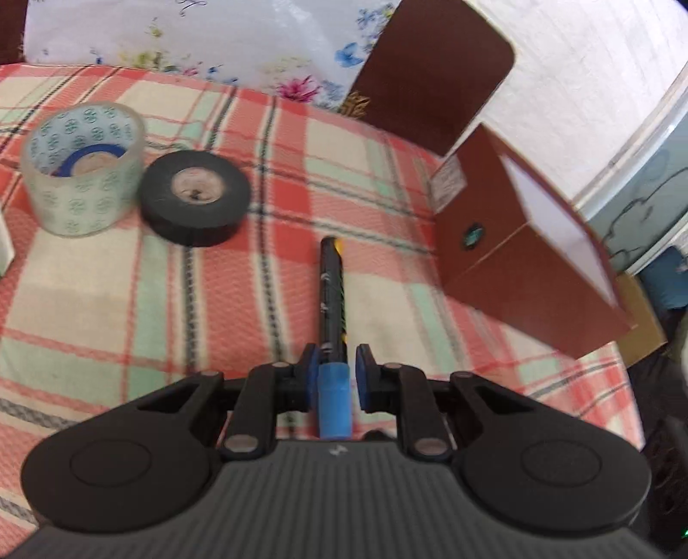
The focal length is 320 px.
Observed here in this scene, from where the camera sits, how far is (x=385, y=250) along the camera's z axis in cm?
25.9

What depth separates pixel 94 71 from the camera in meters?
0.222

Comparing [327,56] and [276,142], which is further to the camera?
[327,56]

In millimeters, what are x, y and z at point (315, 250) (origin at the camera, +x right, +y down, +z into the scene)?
(-13, -19, 221)

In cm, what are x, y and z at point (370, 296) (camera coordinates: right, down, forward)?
(2.5, 1.4, 22.1)

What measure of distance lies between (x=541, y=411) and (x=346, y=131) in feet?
1.159

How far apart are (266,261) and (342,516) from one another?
16.6cm

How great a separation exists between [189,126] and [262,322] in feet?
0.602

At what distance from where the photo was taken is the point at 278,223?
21.9 centimetres

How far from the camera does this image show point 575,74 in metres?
0.361

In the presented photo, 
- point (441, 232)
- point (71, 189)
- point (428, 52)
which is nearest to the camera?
point (71, 189)

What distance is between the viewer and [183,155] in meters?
0.190

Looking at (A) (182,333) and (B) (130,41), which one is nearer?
(A) (182,333)

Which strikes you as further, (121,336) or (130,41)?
(130,41)

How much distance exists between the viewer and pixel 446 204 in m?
0.309

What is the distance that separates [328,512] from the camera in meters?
0.043

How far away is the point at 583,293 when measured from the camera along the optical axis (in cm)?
22.8

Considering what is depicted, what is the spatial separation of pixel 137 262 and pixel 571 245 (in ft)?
1.745

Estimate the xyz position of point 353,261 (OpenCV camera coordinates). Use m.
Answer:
(0.014, -0.011, 0.233)

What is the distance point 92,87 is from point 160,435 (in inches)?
12.99

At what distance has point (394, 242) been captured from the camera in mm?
271

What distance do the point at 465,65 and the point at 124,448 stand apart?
0.497m

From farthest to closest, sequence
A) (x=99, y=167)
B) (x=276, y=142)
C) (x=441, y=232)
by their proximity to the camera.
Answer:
(x=441, y=232)
(x=276, y=142)
(x=99, y=167)
